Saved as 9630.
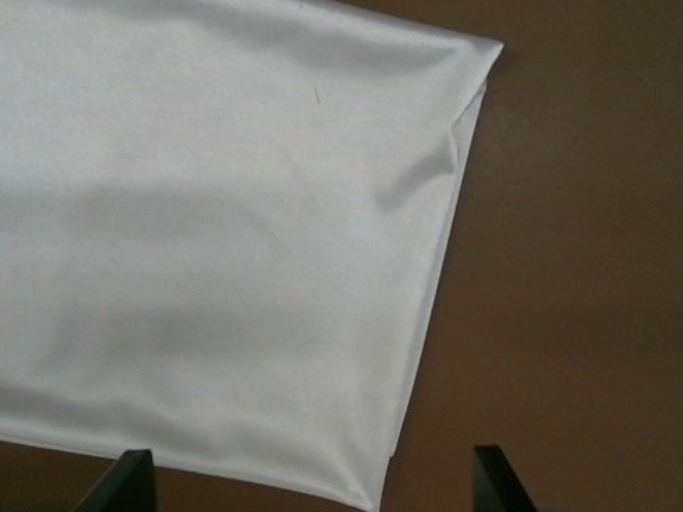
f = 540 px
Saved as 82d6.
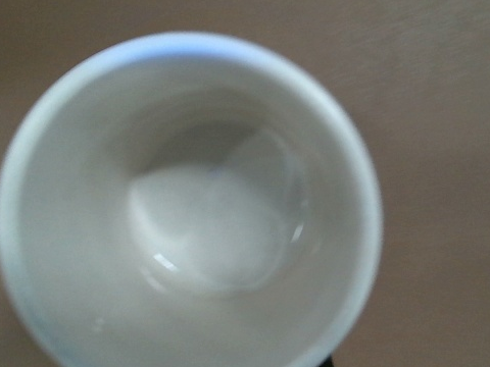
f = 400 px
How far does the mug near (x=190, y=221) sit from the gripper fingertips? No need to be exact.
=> around 6 cm
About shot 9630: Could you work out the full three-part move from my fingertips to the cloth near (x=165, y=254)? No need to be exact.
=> left 12 cm, up 4 cm, forward 23 cm
